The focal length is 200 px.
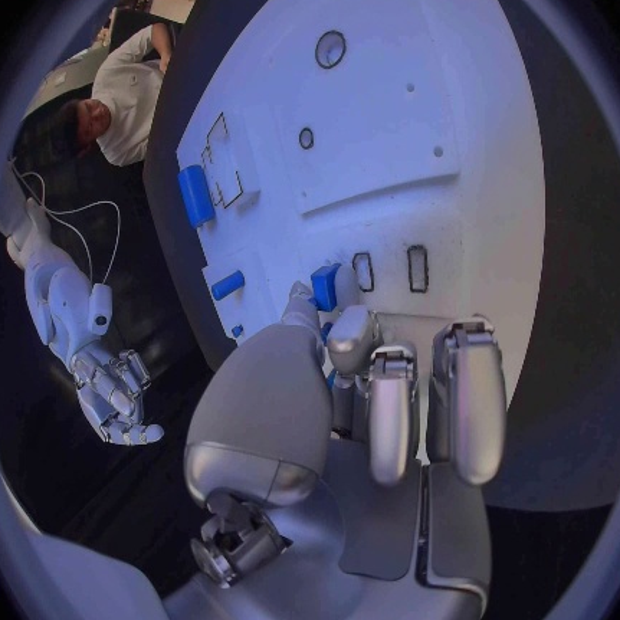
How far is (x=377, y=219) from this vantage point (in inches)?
4.55

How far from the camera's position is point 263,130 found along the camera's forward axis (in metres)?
0.14

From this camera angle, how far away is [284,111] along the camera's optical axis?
12.1 centimetres

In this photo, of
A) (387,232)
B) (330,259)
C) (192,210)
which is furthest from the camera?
(192,210)

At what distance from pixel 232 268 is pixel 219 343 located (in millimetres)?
212

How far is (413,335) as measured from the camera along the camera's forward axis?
5.25 inches

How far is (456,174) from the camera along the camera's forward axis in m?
0.08

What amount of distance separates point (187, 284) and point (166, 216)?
13.8 centimetres

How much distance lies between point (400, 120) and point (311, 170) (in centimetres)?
6.6

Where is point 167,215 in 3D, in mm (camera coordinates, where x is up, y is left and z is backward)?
(172, 314, -353)

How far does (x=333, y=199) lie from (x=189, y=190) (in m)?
0.18

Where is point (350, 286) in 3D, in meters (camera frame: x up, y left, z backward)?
(0.012, -0.027, -0.129)

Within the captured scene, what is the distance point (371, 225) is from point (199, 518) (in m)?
0.84

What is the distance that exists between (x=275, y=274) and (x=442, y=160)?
16.2cm

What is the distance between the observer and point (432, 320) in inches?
4.69

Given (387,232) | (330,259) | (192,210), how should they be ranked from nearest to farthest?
(387,232)
(330,259)
(192,210)

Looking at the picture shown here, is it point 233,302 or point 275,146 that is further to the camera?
point 233,302

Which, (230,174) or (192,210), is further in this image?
(192,210)

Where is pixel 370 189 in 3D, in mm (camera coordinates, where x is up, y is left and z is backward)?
(60, -36, -109)

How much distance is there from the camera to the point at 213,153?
16.7cm

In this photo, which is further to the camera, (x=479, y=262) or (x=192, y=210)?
(x=192, y=210)

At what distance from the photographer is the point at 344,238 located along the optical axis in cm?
13.5

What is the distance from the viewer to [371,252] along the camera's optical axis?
0.13 m
